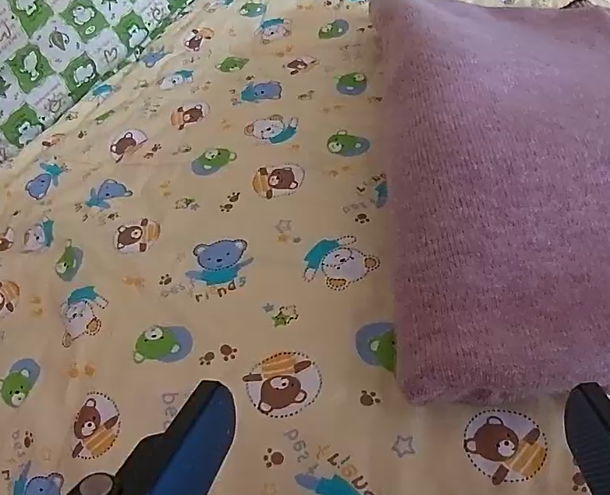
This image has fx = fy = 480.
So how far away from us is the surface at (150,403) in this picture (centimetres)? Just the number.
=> 19.5
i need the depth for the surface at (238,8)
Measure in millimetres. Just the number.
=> 437
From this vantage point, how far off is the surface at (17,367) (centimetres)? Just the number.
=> 21.9
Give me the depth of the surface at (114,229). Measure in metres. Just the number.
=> 0.278
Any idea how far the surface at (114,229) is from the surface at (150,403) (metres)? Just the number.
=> 0.123
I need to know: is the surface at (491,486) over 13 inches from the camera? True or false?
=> false
